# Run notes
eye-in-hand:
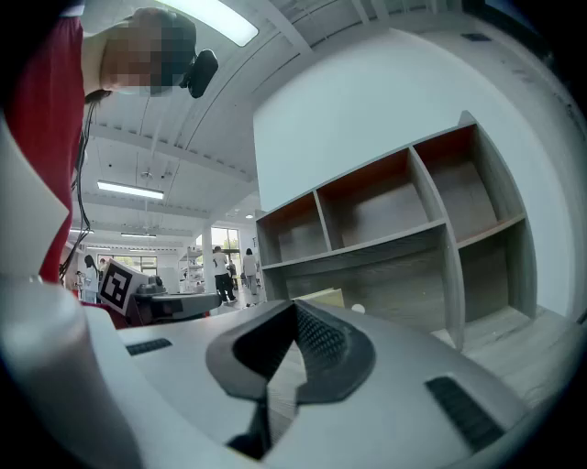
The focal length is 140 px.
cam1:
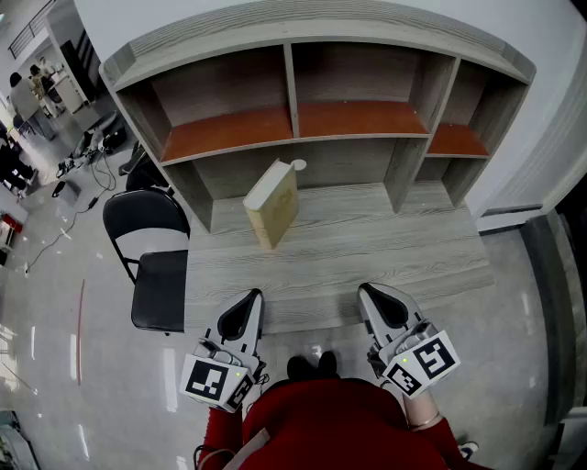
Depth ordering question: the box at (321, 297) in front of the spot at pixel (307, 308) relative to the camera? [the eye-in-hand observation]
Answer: No.
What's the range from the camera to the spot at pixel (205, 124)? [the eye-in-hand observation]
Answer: It's 1.32 metres away.
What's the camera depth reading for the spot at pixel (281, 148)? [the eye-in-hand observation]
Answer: Depth: 0.74 metres.
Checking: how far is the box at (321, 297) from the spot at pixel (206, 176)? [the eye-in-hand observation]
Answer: Around 2.84 metres.
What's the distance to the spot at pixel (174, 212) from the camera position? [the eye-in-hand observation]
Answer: Roughly 2.85 metres from the viewpoint.
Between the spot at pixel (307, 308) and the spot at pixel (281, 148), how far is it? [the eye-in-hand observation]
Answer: Approximately 0.85 metres.
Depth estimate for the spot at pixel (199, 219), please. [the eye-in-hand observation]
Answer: 3.69 metres, roughly.
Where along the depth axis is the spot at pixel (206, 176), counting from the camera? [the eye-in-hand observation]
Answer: That's 2.26 metres.
